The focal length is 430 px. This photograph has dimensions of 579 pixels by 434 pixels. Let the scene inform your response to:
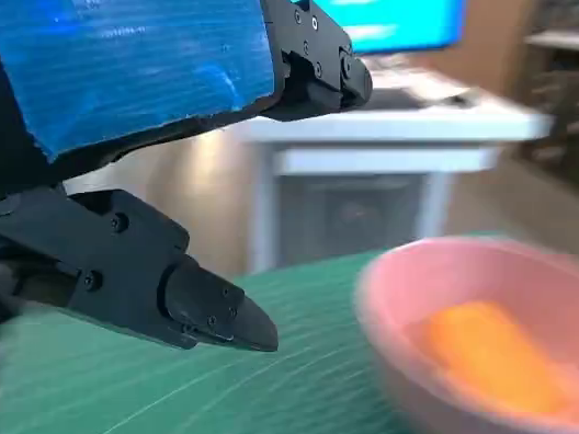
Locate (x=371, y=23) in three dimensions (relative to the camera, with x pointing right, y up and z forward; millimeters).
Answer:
(200, 475, 1057)

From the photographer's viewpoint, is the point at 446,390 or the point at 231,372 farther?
the point at 231,372

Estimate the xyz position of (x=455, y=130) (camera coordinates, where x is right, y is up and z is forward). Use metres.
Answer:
(0.377, 0.195, 0.980)

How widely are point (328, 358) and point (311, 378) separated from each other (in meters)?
0.029

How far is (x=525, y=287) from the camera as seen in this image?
0.361 metres

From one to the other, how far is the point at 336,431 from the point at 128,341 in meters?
0.197

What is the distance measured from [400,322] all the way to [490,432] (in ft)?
0.392

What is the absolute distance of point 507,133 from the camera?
3.270 feet

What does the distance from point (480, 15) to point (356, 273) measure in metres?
2.793

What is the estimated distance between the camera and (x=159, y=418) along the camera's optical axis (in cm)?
31.0

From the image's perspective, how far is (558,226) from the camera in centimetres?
210.7

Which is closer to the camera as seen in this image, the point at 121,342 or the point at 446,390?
the point at 446,390

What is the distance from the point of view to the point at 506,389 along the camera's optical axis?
0.287m

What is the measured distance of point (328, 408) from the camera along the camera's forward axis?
32.6cm

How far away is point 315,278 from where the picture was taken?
490 mm

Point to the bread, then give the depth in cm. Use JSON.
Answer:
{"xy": [489, 352], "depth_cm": 31.4}

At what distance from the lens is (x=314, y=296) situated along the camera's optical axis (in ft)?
1.504

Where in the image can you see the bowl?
(396, 317)
